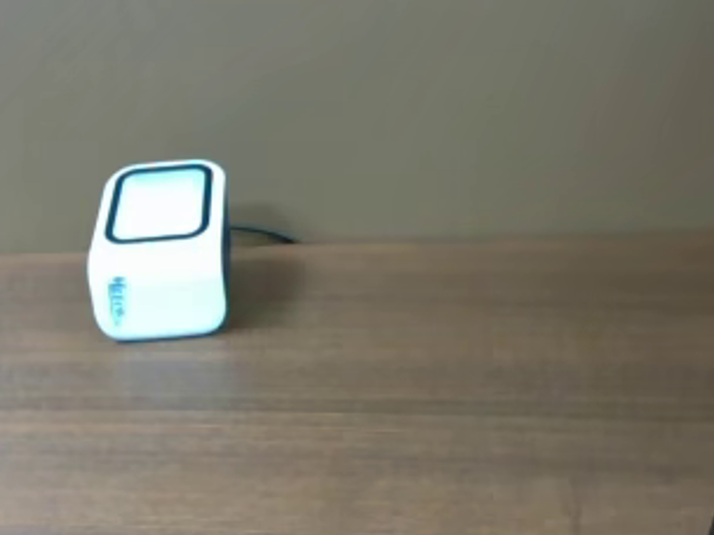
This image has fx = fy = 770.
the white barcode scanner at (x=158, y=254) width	9.3cm
